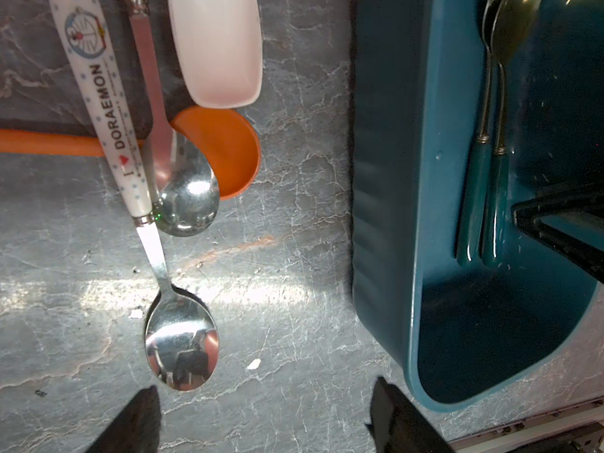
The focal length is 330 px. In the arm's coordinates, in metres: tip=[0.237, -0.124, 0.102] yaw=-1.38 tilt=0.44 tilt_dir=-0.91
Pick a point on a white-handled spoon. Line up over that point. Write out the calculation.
White-handled spoon: pixel (113, 128)
Going straight down, the gripper lands at: (202, 273)
Offset right in the image ≈ -0.034 m
Offset up in the image ≈ 0.071 m
Image right, in the arm's axes = (cos(yaw), sin(yaw)) = (cos(-1.38), sin(-1.38)) = (0.190, -0.982)
Image up, in the arm's axes = (-sin(yaw), cos(yaw)) = (0.982, 0.190)
Move = offset right · image right + offset up · image up = -0.034 · (0.190, -0.982) + 0.071 · (0.982, 0.190) = (0.063, 0.047) m
New position = tip + move = (0.237, -0.124) + (0.063, 0.047) = (0.300, -0.077) m
Length of the move = √(0.063² + 0.047²) = 0.079 m
Lined up before the move (within 0.02 m)? 0.079 ≥ 0.02, so no
